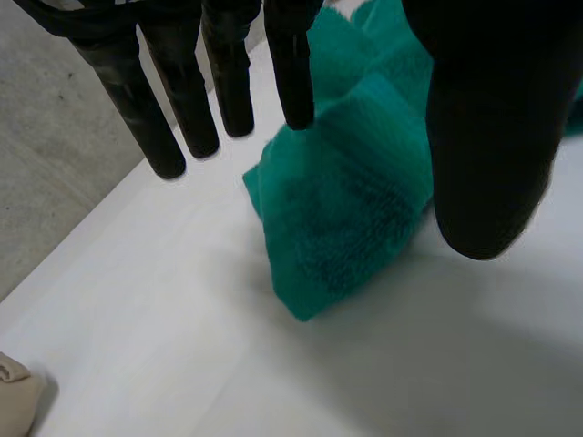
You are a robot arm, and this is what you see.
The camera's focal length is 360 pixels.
In terms of depth, which comes first from the camera: the surface at (229, 411) or the surface at (548, 378)? Tell me briefly. -> Closer: the surface at (548, 378)
Report the point-to-point distance between the surface at (455, 386) and the surface at (223, 267). Tell me briefly. -> Somewhere around 6.5 inches.
Could you estimate how far the surface at (94, 127) is from the camera? Tell me briefly. -> I'd say 23.1 inches.
Calculate the distance from the surface at (407, 368) to the surface at (548, 378). Tell me briefly. -> About 1.8 inches, straight-line.
Please report the distance between the lens and the surface at (407, 368). Tell me briefly. -> It's about 5.6 inches away.
